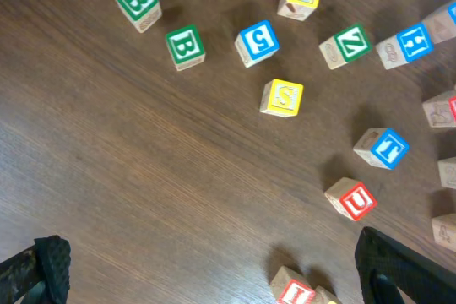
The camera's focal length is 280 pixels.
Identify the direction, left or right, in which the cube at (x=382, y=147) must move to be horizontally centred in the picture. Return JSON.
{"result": "left"}
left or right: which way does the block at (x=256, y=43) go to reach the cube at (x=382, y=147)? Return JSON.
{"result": "right"}
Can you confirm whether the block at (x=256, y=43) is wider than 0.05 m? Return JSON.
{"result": false}
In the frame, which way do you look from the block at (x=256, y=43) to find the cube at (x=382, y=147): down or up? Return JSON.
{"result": "down"}
